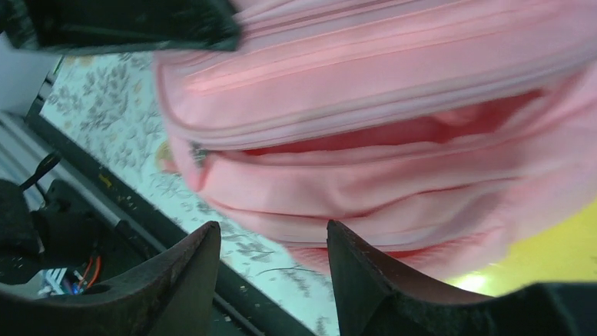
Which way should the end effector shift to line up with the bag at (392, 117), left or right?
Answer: right
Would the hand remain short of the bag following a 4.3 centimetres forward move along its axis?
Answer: no
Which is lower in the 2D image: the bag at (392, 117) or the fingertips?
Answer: the fingertips
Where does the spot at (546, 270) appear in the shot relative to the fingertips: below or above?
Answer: below
